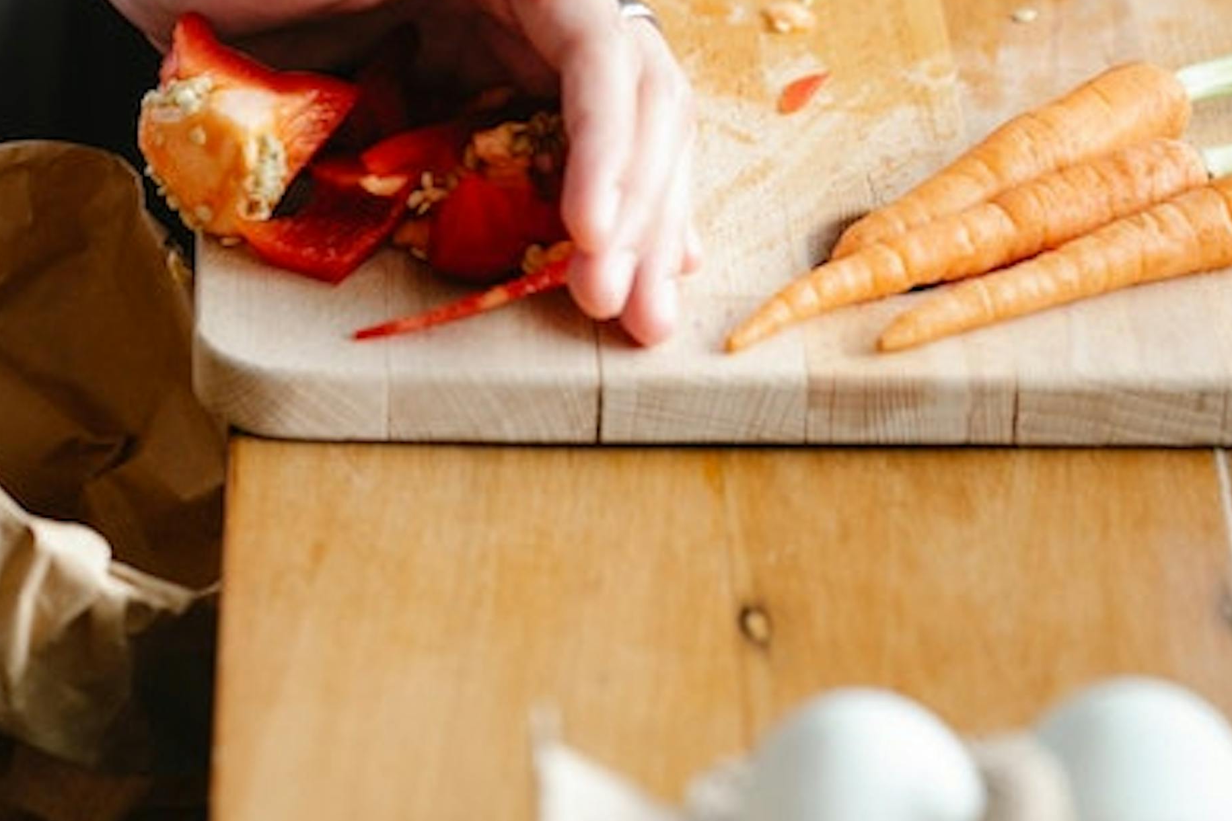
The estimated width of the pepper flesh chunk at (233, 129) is 4.9 cm.
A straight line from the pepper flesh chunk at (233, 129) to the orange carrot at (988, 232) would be 17.3 cm long.
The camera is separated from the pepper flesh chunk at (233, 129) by 87.6 cm.
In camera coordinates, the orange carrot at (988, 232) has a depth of 89.0 cm.
